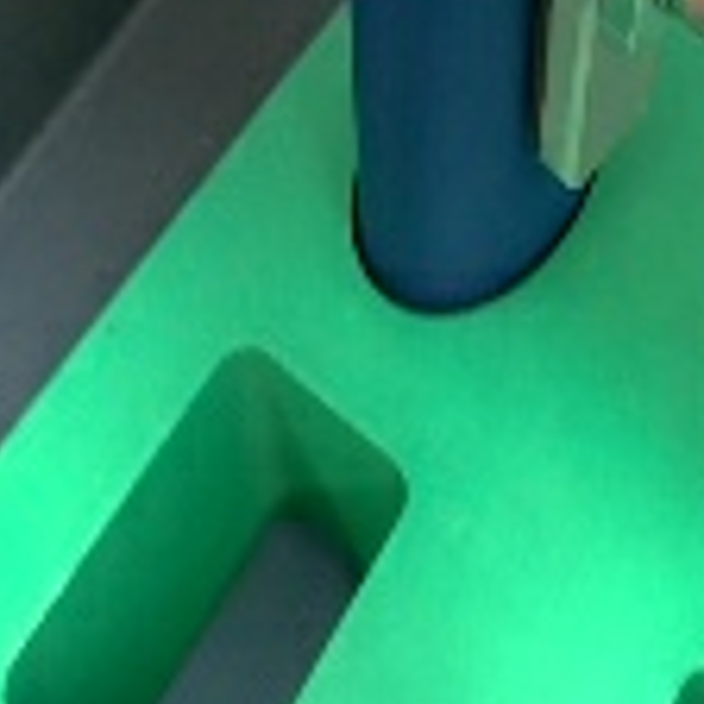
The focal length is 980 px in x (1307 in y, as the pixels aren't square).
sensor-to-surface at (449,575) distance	0.138m
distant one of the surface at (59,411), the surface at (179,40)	the surface at (179,40)
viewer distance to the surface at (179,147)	0.234m
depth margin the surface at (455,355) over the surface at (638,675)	0.020m
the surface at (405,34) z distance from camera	0.120m
